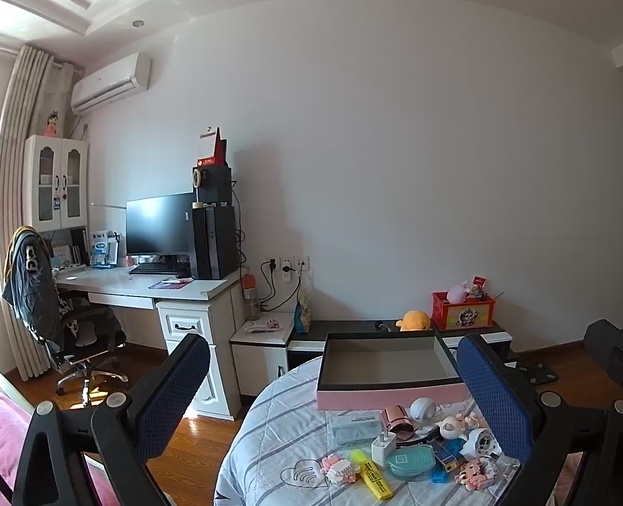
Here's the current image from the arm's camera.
Find the distance between the round table at pixel (290, 503) and the camera. Measure in cm. Just the number.
29
Find the distance between the white desk at pixel (144, 287) and the camera. Measure in cm. Just the number.
138
Find the distance between the dark monitor at pixel (159, 227) and the camera. Measure in cm. Just the number.
168
Find the distance between the rectangular box at pixel (389, 394) and the camera. Measure in cm. Just the number.
49
